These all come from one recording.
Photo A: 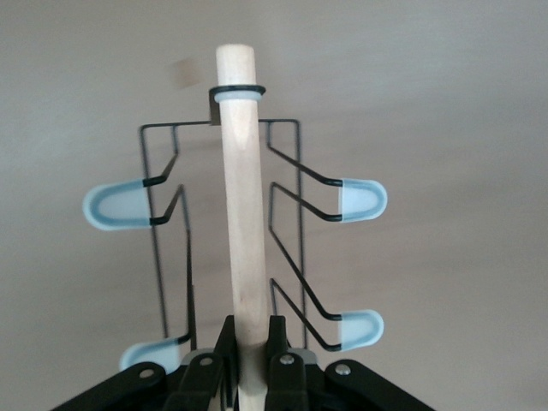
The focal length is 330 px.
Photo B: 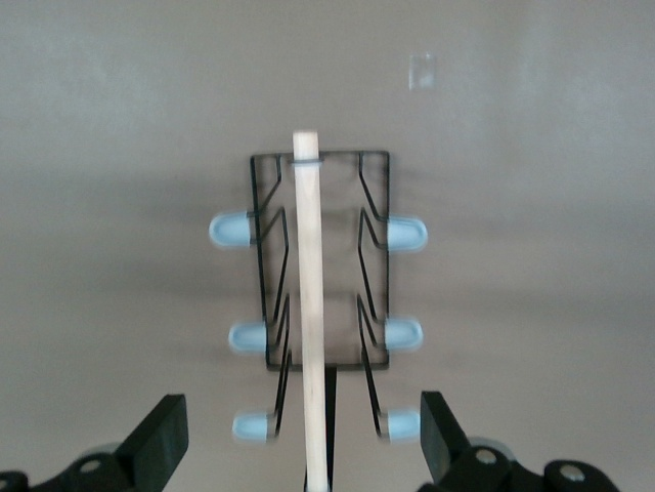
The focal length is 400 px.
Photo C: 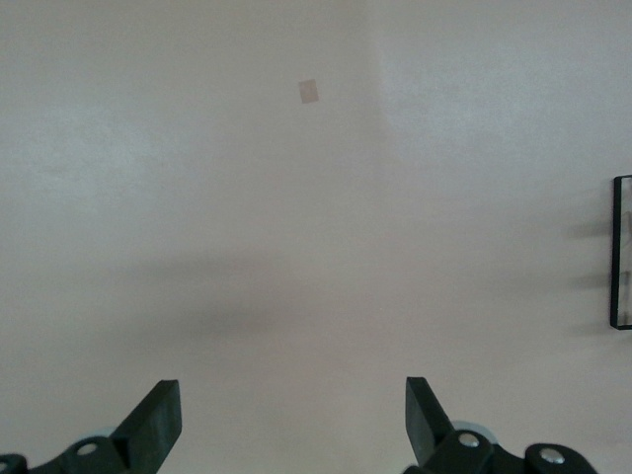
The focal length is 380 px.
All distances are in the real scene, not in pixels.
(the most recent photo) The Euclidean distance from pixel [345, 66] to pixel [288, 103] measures 0.091 metres.
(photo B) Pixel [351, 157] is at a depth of 0.374 metres.
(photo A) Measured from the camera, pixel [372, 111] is 0.391 metres away.
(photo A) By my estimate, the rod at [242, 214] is 0.119 metres from the camera.
